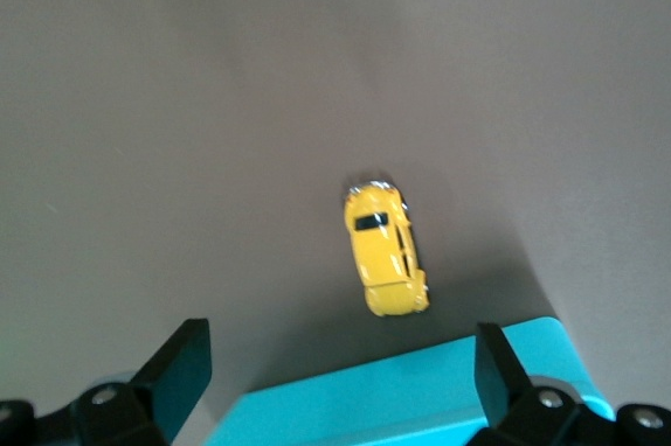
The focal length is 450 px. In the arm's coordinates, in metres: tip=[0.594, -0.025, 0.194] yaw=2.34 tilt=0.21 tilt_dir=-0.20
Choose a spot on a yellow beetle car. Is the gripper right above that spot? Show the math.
Yellow beetle car: at (378, 223)
Going straight down, the gripper lands at: (404, 187)
Gap right in the image ≈ -0.015 m
Gap up in the image ≈ -0.019 m
Image right, in the arm's axes = (cos(yaw), sin(yaw)) = (cos(2.34), sin(2.34)) = (-0.696, 0.718)
Image up, in the arm's axes = (-sin(yaw), cos(yaw)) = (-0.718, -0.696)
Move = gap right × image right + gap up × image up = -0.015 × (-0.696, 0.718) + (-0.019) × (-0.718, -0.696) = (0.024, 0.002) m
Target = tip + move = (0.594, -0.025) + (0.024, 0.002) = (0.618, -0.023) m
Length of the move = √(0.024² + 0.002²) = 0.024 m
Lined up (within 0.02 m)? 0.024 ≥ 0.02, so no
